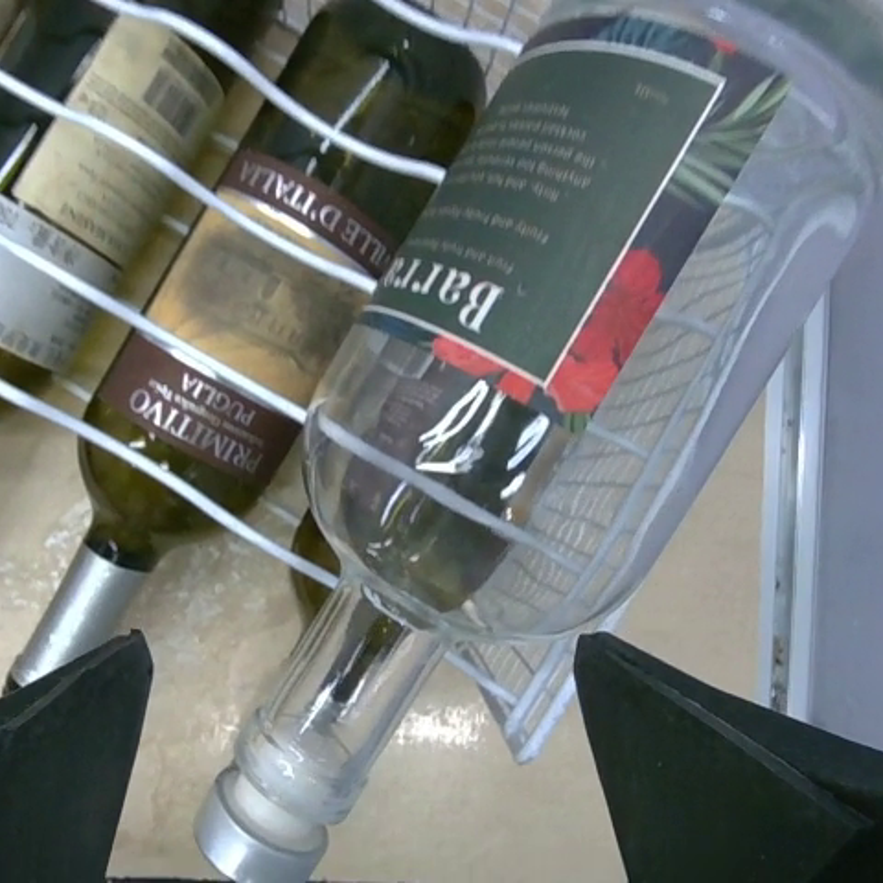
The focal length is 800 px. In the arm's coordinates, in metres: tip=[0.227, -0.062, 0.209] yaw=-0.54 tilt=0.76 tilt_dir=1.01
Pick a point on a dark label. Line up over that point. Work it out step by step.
Dark label: at (552, 240)
Going straight down, the gripper lands at: (357, 601)
Gap right in the image ≈ 0.038 m
Gap up in the image ≈ 0.078 m
Image right, in the arm's axes = (cos(yaw), sin(yaw)) = (cos(-0.54), sin(-0.54)) = (0.858, -0.514)
Image up, in the arm's axes = (-sin(yaw), cos(yaw)) = (0.514, 0.858)
Move = gap right × image right + gap up × image up = 0.038 × (0.858, -0.514) + 0.078 × (0.514, 0.858) = (0.073, 0.047) m
New position = tip + move = (0.227, -0.062) + (0.073, 0.047) = (0.300, -0.015) m
Length of the move = √(0.073² + 0.047²) = 0.087 m
Already lined up (within 0.02 m)? 0.087 ≥ 0.02, so no
